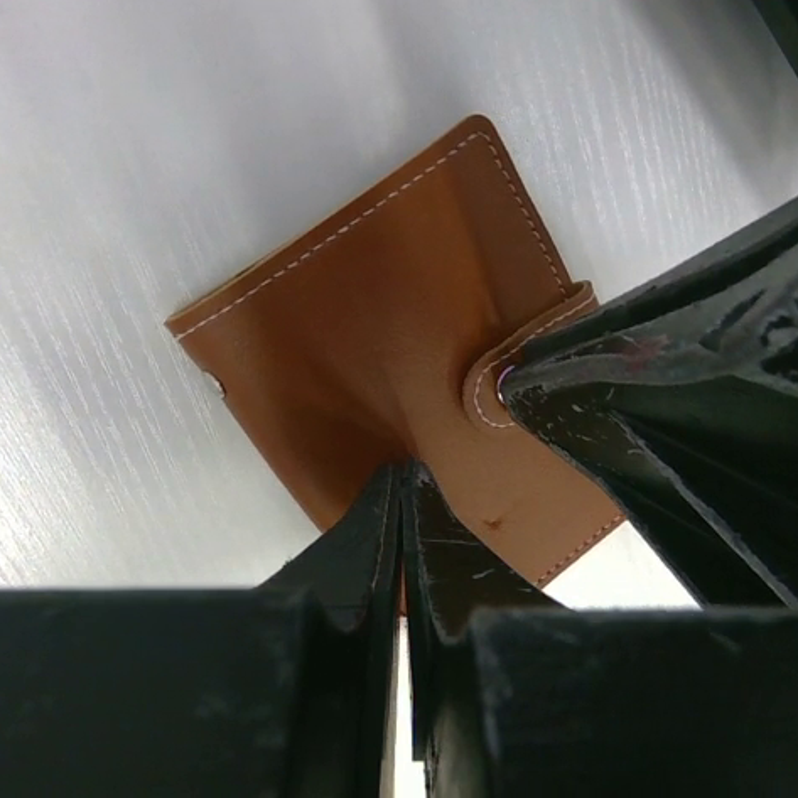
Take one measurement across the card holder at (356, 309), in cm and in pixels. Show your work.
Physical span ≈ 8.7 cm
Opposite edges: (292, 494), (592, 293)
Span in the image = √((592 - 292)² + (494 - 293)²) = 361 px
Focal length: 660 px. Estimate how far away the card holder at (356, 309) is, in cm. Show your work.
Distance = focal length × physical span / span in the image = 660 × 8.7 / 361 = 15.9 cm
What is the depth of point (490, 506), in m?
0.168
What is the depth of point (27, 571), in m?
0.141
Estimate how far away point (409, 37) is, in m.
0.138
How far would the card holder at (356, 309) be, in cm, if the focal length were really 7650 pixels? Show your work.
Distance = focal length × physical span / span in the image = 7650 × 8.7 / 361 = 184.4 cm
